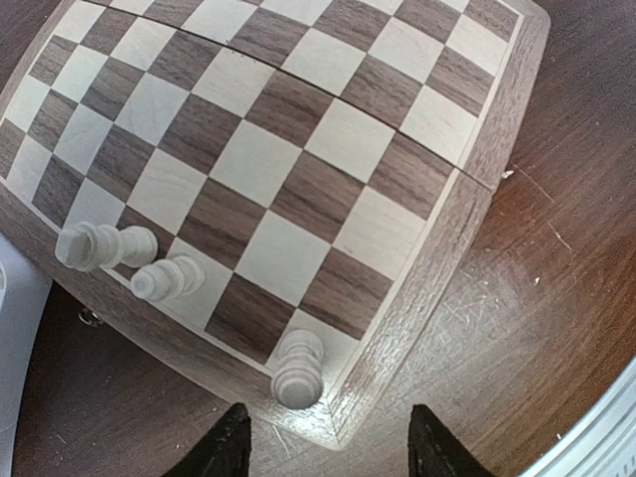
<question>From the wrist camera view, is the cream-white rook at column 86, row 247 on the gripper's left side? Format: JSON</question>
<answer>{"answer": true}</answer>
